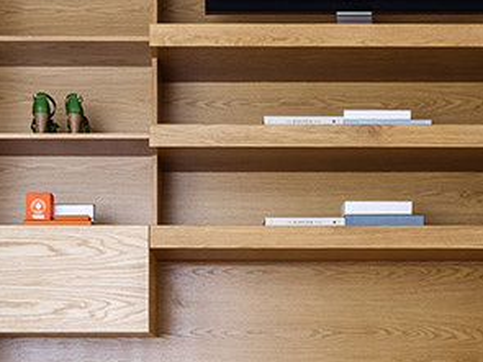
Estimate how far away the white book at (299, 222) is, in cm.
357.3
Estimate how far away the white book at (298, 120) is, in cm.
356.4
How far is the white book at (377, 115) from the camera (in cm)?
357.2
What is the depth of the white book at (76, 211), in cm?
366.8
